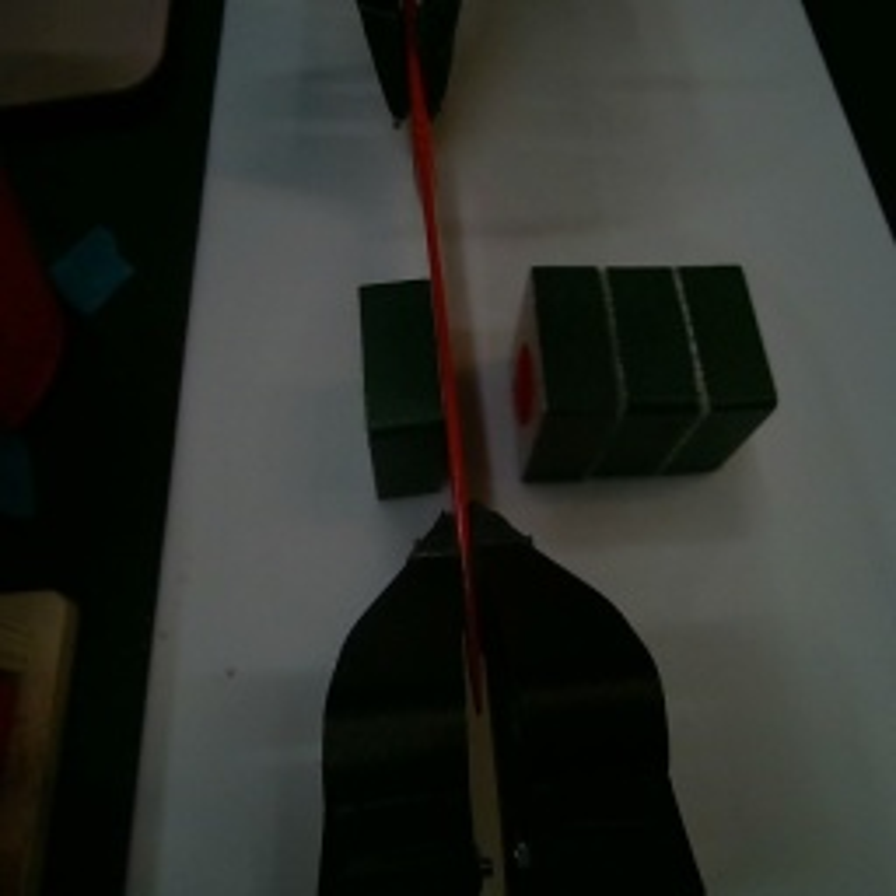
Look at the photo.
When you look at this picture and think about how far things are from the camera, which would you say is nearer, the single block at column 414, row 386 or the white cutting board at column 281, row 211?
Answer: The single block.
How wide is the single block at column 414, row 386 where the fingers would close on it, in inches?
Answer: 0.7 inches.
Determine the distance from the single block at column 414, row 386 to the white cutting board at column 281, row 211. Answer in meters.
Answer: 0.107 meters.
